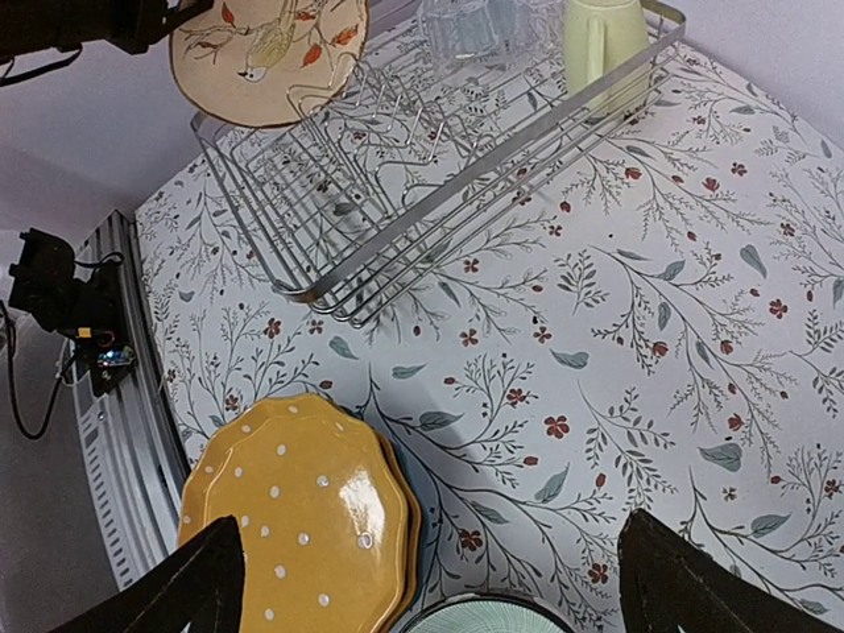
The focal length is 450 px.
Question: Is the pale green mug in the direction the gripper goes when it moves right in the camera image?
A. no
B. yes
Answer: B

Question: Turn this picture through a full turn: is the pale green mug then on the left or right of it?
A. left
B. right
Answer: B

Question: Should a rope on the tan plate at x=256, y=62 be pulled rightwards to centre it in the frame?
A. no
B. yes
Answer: B

